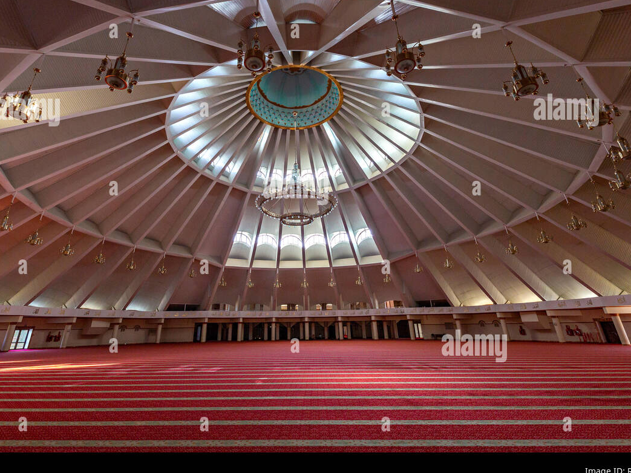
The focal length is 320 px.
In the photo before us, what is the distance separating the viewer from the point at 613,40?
717 centimetres

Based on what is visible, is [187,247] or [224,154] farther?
[187,247]

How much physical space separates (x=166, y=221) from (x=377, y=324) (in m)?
19.1

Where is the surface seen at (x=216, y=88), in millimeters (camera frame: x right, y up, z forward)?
(-4340, 6425, 13350)

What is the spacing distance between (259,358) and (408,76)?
11020 millimetres

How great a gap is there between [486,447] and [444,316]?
24655 mm

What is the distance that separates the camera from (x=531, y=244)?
57.9 feet

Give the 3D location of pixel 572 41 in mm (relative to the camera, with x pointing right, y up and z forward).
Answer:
(5663, 4352, 7284)

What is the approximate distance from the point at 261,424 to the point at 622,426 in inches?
142

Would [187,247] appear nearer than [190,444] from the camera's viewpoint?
No

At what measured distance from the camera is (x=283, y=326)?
2913 centimetres

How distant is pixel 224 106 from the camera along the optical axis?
582 inches

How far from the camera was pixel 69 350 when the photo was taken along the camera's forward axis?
60.0 ft

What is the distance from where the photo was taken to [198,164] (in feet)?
55.4

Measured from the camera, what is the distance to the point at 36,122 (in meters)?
8.38

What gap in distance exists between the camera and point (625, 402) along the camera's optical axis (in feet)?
15.0

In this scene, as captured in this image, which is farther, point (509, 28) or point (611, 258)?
point (611, 258)

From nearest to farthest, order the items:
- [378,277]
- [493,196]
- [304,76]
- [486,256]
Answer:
[304,76] → [493,196] → [486,256] → [378,277]

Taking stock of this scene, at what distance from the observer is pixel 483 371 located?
25.1 feet

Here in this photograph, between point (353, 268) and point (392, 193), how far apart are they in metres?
7.87

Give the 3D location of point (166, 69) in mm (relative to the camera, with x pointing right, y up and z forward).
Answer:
(-4836, 5393, 9813)

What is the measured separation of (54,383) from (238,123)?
44.3 feet

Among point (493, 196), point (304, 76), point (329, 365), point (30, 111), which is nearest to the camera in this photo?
point (30, 111)
